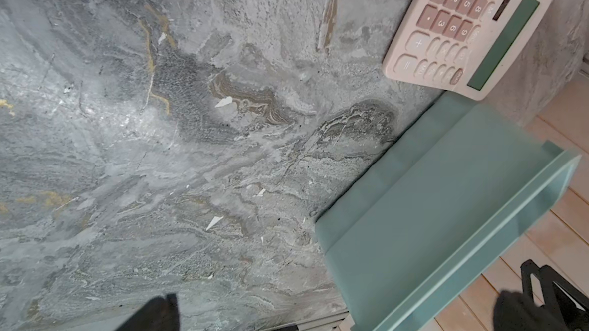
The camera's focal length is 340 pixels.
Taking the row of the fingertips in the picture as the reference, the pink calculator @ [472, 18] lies above it.
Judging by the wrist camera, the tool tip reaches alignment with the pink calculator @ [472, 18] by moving up.
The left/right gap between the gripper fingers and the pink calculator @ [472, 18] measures 12.4 cm to the right.
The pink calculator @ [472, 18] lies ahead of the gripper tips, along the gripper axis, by 24.7 cm.
